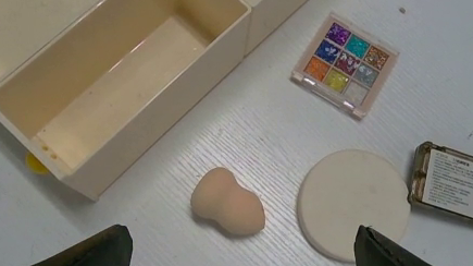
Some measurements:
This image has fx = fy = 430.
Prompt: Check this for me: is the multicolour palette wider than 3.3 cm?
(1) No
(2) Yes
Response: (2) Yes

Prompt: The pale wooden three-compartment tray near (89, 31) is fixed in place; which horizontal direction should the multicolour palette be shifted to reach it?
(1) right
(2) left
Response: (2) left

